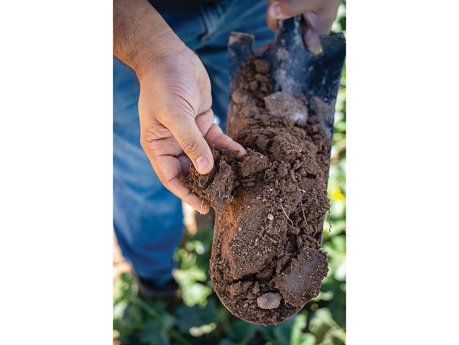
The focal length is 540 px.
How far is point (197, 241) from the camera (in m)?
0.880
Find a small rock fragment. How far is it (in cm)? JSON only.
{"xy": [286, 107], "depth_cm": 62.9}
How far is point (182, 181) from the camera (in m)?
0.545
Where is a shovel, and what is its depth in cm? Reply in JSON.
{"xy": [297, 66], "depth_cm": 68.0}
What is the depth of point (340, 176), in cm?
79.1
